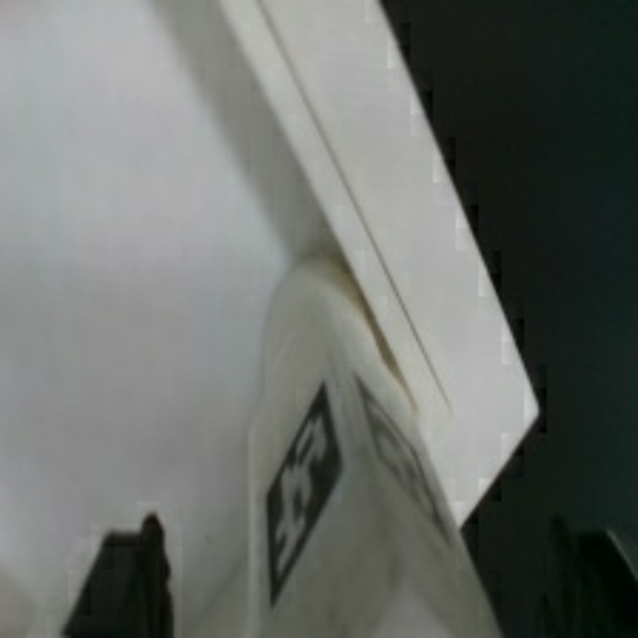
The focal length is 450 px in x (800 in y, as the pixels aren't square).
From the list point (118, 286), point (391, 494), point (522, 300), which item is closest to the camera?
point (391, 494)

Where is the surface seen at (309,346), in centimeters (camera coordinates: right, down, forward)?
(-0.4, 0.4, 10.8)

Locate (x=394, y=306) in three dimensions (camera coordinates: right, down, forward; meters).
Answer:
(0.019, -0.001, 0.120)

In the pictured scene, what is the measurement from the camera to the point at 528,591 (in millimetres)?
187

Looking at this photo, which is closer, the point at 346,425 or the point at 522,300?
the point at 346,425

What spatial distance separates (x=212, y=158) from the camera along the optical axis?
12.9 cm

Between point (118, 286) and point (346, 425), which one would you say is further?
point (118, 286)

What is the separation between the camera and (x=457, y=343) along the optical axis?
0.412ft

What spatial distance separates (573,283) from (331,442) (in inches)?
4.61

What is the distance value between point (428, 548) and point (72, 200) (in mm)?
109

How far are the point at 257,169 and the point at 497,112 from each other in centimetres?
7.6

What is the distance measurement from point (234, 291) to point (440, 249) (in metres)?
0.061

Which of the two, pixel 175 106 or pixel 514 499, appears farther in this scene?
pixel 514 499

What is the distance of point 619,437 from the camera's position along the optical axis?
0.177 meters

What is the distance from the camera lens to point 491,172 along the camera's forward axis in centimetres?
14.6

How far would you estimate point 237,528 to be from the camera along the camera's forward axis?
0.154 m

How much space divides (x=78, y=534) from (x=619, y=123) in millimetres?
193

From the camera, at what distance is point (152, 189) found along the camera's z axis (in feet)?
0.421

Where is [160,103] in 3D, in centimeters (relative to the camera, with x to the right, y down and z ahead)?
(-4.5, -3.3, 12.4)

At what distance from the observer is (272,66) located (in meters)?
0.103

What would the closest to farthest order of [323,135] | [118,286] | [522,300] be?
[323,135] < [118,286] < [522,300]

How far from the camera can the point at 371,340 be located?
4.84 inches

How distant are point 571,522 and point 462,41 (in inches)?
4.71
